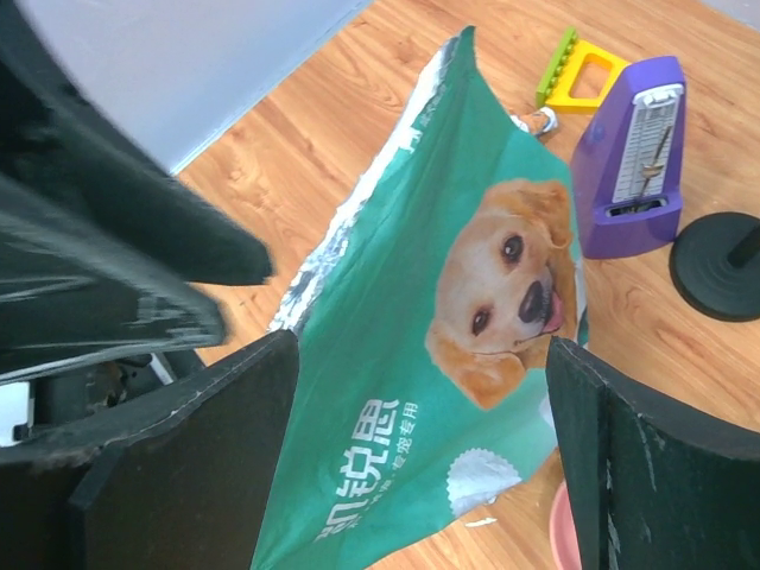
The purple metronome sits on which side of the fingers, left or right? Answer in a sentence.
I'd say right.
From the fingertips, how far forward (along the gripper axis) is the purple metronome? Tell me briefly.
Around 10.0 in to go.
